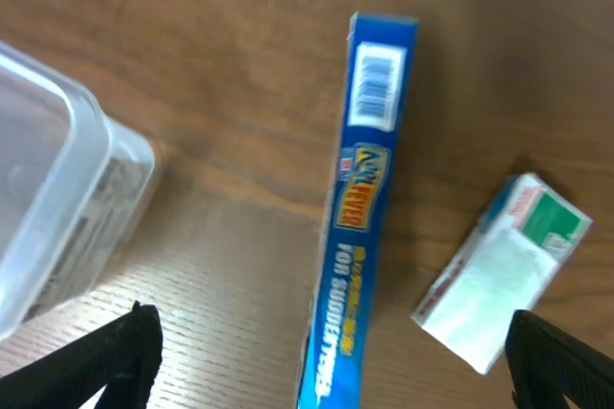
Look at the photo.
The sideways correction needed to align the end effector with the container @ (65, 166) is 10.6 cm to the left.
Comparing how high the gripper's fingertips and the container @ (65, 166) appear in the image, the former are lower.
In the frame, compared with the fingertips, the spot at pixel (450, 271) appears higher.
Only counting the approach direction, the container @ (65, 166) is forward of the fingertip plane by 6.5 cm.
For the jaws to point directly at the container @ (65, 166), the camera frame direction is up.
